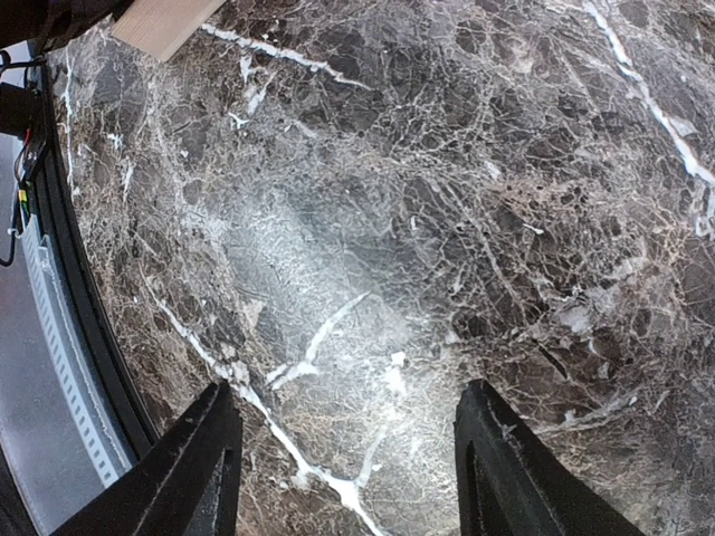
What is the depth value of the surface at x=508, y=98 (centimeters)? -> 14.2
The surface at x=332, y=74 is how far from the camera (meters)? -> 0.178
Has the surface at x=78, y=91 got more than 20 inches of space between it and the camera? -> no
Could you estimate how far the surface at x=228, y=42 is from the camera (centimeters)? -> 21.2
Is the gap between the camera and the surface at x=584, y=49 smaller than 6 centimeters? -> no
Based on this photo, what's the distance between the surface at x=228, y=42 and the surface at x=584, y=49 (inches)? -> 8.1
